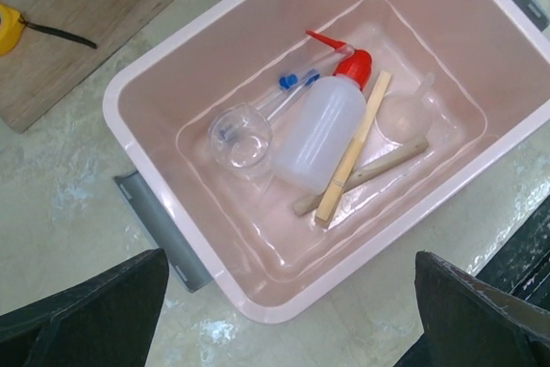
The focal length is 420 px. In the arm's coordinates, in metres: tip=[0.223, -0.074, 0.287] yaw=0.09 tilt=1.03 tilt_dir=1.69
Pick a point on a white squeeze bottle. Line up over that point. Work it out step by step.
White squeeze bottle: at (323, 128)
Where the gripper would land: (313, 266)
Error right in the image ≈ 0.010 m
Error up in the image ≈ 0.126 m
Image right, in the arm's axes = (cos(yaw), sin(yaw)) = (cos(0.09), sin(0.09)) = (0.996, 0.090)
Image up, in the arm's axes = (-sin(yaw), cos(yaw)) = (-0.090, 0.996)
Move = error right · image right + error up · image up = 0.010 · (0.996, 0.090) + 0.126 · (-0.090, 0.996) = (-0.001, 0.126) m
Target = tip + move = (0.223, -0.074) + (-0.001, 0.126) = (0.222, 0.052) m
Distance to move = √((-0.001)² + 0.126²) = 0.126 m
Lined up before the move (within 0.02 m)? 0.126 ≥ 0.02, so no
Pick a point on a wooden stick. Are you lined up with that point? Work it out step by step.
Wooden stick: at (331, 197)
Where the gripper would land: (313, 266)
Error right in the image ≈ 0.018 m
Error up in the image ≈ 0.064 m
Image right, in the arm's axes = (cos(yaw), sin(yaw)) = (cos(0.09), sin(0.09)) = (0.996, 0.090)
Image up, in the arm's axes = (-sin(yaw), cos(yaw)) = (-0.090, 0.996)
Move = error right · image right + error up · image up = 0.018 · (0.996, 0.090) + 0.064 · (-0.090, 0.996) = (0.012, 0.065) m
Target = tip + move = (0.223, -0.074) + (0.012, 0.065) = (0.235, -0.009) m
Distance to move = √(0.012² + 0.065²) = 0.066 m
Lined up (within 0.02 m)? 0.066 ≥ 0.02, so no
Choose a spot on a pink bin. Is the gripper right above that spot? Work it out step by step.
Pink bin: at (422, 10)
Where the gripper would land: (313, 266)
Error right in the image ≈ 0.102 m
Error up in the image ≈ 0.231 m
Image right, in the arm's axes = (cos(yaw), sin(yaw)) = (cos(0.09), sin(0.09)) = (0.996, 0.090)
Image up, in the arm's axes = (-sin(yaw), cos(yaw)) = (-0.090, 0.996)
Move = error right · image right + error up · image up = 0.102 · (0.996, 0.090) + 0.231 · (-0.090, 0.996) = (0.081, 0.239) m
Target = tip + move = (0.223, -0.074) + (0.081, 0.239) = (0.304, 0.165) m
Distance to move = √(0.081² + 0.239²) = 0.252 m
Lined up (within 0.02 m)? 0.252 ≥ 0.02, so no
